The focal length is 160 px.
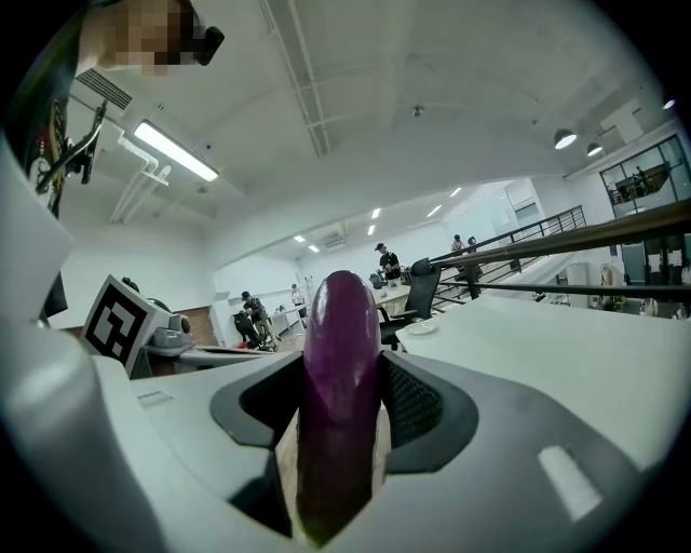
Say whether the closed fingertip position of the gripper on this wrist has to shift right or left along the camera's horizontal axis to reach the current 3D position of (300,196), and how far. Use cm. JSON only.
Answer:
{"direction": "left", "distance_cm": 79.0}

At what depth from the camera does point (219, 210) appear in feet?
9.053

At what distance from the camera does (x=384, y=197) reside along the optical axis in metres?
2.647

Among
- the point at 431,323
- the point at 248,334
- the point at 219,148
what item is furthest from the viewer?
the point at 248,334

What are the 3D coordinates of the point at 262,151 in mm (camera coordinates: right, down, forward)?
(-1341, -1976, 2104)

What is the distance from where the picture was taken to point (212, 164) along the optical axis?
5.955 feet

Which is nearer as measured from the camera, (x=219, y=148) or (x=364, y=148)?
(x=219, y=148)

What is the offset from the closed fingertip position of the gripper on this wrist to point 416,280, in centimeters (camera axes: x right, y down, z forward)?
(80.0, 2.4, 163.0)

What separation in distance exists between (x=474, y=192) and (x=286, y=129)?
239.37 inches

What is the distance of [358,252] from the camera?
18.061ft

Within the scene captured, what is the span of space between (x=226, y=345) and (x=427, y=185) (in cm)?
492.0

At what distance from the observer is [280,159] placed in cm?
241.9

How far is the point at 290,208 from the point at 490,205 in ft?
19.493

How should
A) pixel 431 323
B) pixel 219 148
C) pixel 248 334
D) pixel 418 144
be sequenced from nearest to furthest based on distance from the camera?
pixel 431 323 < pixel 219 148 < pixel 418 144 < pixel 248 334

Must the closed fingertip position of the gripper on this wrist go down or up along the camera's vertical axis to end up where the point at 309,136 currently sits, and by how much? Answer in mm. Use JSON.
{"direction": "up", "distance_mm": 2257}

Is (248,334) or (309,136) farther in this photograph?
(248,334)

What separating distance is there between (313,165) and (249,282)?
3251mm

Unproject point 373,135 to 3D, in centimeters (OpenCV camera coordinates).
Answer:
(51.4, -258.5, 248.5)

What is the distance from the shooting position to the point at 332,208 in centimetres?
266.9

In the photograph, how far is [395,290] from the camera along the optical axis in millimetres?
2388

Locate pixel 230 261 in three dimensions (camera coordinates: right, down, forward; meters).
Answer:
(-2.265, -0.226, 2.806)

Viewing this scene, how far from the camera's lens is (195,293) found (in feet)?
7.833

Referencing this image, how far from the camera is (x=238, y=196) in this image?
267.3 cm

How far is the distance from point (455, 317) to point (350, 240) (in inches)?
194.26

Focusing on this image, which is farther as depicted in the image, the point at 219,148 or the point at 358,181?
the point at 358,181

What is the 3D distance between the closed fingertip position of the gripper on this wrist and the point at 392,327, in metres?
1.552

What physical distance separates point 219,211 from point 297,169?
1845mm
